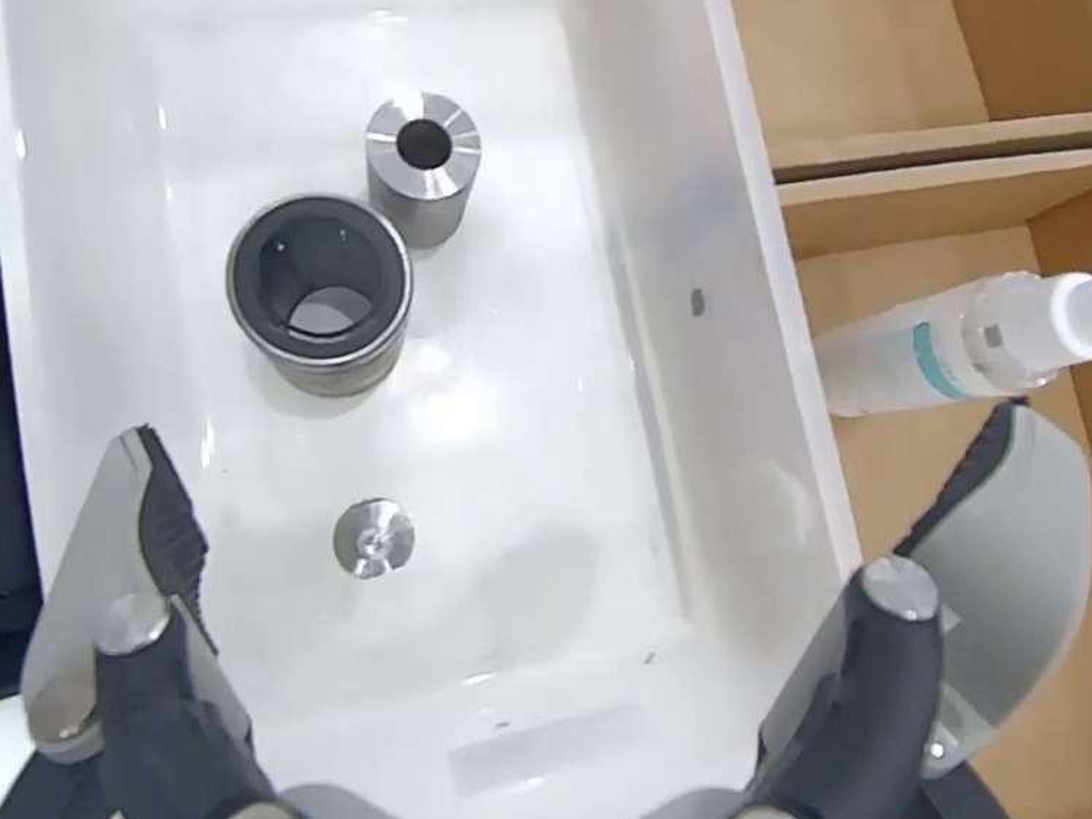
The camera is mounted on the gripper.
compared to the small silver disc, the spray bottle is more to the right in this shot.
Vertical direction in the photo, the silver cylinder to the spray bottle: down.
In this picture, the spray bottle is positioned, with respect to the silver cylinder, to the right.
